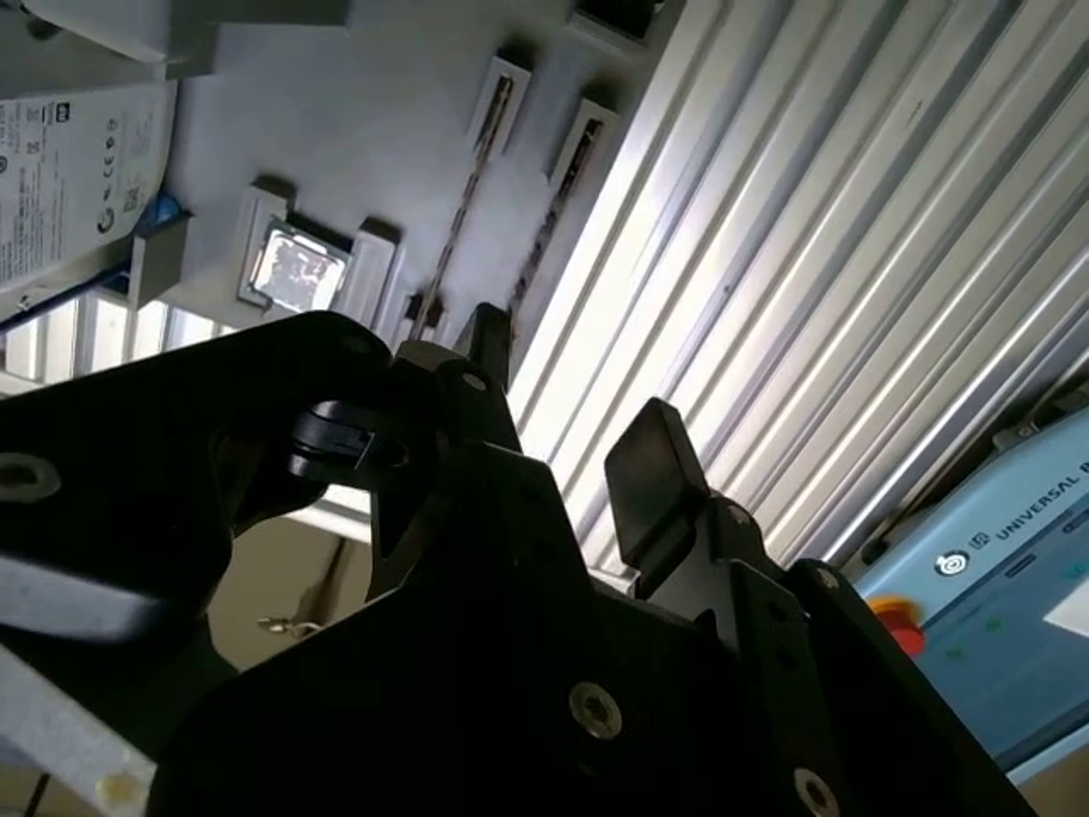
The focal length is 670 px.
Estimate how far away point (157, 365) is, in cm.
8.5
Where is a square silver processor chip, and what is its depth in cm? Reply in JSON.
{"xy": [300, 271], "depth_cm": 29.1}
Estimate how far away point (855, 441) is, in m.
0.354
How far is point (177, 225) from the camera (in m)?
0.283
